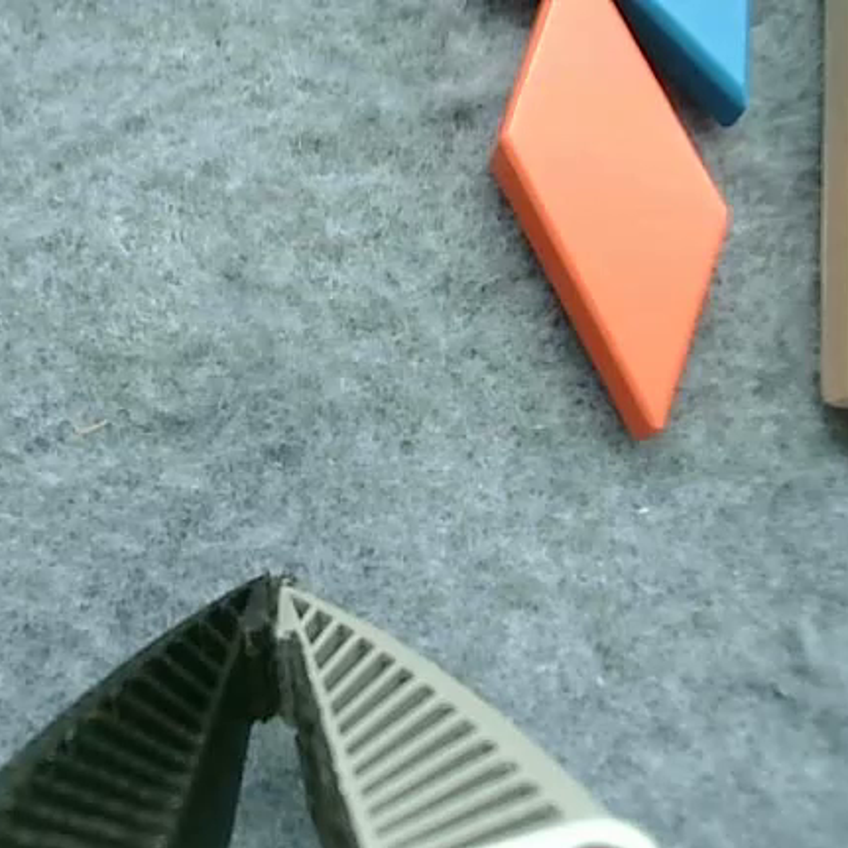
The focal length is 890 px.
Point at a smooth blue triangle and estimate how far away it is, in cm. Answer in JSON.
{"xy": [693, 40], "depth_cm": 12.9}
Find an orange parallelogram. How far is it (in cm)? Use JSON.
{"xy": [620, 207], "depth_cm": 12.7}
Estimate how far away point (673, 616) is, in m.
0.129
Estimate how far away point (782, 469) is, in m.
0.131
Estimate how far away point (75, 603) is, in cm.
13.6
